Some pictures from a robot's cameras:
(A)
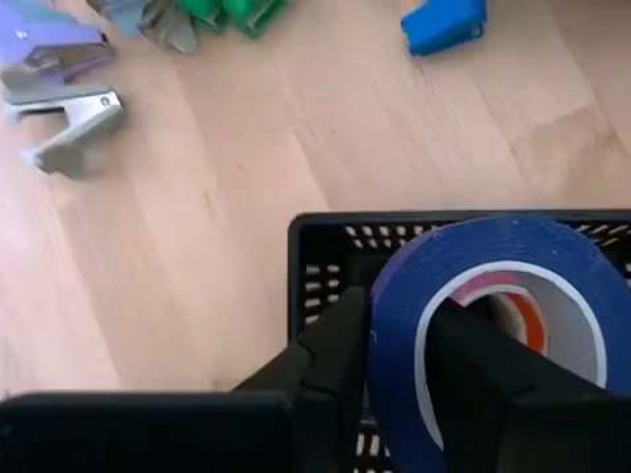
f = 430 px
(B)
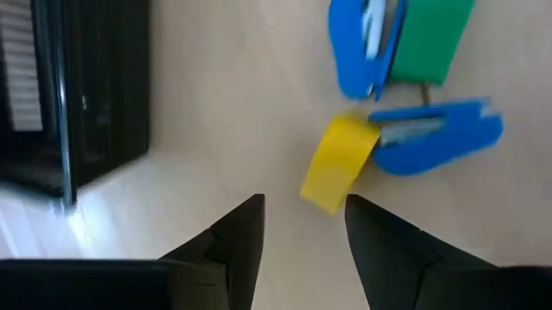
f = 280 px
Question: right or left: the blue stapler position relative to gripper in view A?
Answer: right

